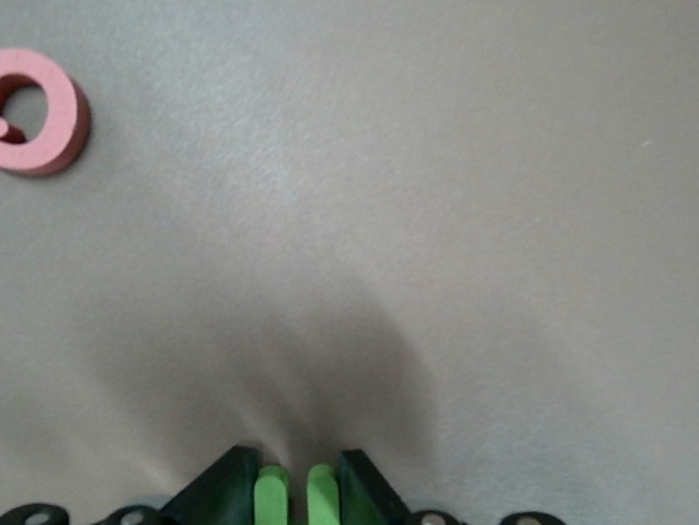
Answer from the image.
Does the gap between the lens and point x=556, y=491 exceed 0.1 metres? yes
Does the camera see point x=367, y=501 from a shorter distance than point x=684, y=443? yes
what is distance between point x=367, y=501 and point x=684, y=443 0.102 metres
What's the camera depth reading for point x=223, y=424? 0.155 metres
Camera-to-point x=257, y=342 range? 0.156 metres
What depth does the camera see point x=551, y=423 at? 0.160 metres
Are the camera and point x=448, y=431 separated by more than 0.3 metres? no
